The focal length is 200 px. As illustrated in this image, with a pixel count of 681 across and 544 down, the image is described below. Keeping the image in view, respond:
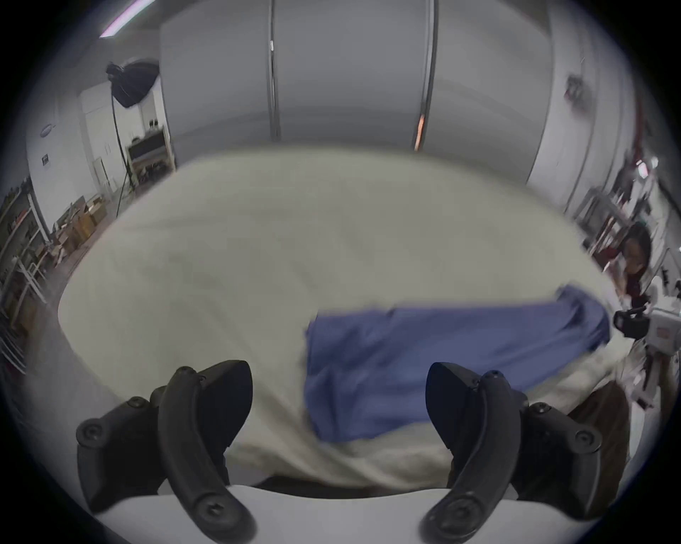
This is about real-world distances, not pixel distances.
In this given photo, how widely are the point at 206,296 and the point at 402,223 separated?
328 mm

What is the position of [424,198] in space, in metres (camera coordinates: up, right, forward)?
(0.170, 0.189, 0.411)

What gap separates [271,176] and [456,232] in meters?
0.454

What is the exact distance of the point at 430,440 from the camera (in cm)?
13.3

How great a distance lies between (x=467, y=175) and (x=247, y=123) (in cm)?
142.2

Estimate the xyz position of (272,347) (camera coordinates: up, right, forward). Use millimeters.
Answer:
(-78, -70, 192)

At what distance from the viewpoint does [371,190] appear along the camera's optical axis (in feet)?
1.367

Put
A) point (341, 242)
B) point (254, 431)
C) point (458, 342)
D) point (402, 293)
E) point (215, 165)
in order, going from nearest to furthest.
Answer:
1. point (254, 431)
2. point (458, 342)
3. point (402, 293)
4. point (341, 242)
5. point (215, 165)

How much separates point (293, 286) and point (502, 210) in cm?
57.4

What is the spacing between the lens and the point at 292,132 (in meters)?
1.162

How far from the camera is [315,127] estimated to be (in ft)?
3.756

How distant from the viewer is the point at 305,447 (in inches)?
5.34

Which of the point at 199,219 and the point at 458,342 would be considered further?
the point at 199,219

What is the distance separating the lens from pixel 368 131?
3.822 ft

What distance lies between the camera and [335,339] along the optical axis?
19.5 cm

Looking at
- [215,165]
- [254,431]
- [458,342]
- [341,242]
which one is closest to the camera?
[254,431]

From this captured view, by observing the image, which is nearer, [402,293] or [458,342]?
[458,342]

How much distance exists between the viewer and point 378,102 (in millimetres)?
1001

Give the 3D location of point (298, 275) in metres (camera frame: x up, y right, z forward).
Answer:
(-0.003, -0.054, 0.254)

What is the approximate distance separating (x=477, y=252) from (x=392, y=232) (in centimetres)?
16.0

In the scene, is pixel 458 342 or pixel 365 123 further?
pixel 365 123

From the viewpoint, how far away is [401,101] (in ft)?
3.224

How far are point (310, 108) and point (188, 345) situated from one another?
4.801ft
